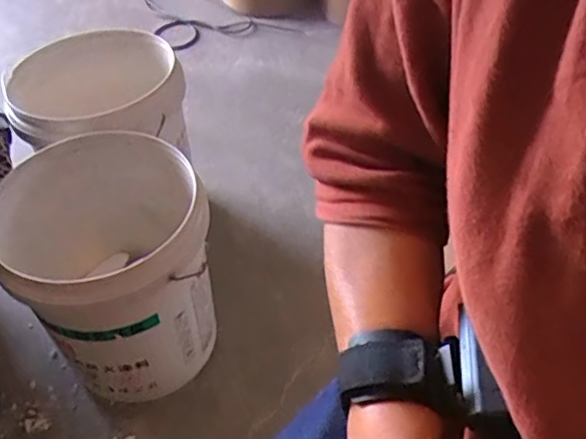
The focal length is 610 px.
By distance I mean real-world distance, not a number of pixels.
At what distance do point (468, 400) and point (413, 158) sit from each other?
0.124 meters

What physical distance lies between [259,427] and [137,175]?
0.429 meters

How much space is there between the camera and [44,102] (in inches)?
40.71

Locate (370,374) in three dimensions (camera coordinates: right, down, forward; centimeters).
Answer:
(3.7, 7.3, 28.9)

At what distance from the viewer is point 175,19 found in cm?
149.8

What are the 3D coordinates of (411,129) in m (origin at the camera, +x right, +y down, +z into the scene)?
(0.061, -0.046, 0.315)

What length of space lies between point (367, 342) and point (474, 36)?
0.153m

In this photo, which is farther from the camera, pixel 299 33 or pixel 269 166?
pixel 299 33

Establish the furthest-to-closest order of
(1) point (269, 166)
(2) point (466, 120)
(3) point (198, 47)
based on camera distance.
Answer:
1. (3) point (198, 47)
2. (1) point (269, 166)
3. (2) point (466, 120)

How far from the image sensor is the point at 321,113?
352mm

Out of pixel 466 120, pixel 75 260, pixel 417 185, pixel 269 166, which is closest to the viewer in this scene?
pixel 466 120

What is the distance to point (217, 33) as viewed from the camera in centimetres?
148.8

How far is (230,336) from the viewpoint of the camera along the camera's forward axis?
101.4 cm

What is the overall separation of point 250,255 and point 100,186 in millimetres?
323

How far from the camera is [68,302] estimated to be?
0.732m

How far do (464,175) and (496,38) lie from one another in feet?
0.171

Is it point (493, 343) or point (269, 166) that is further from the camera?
point (269, 166)

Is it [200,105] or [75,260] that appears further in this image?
[200,105]

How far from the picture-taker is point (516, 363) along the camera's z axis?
0.244 metres

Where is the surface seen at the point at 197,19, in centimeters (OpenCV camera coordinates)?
(-23.7, -49.5, 150.3)

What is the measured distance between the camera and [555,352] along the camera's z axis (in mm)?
236

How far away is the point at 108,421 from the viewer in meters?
0.956

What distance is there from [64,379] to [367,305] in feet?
2.651
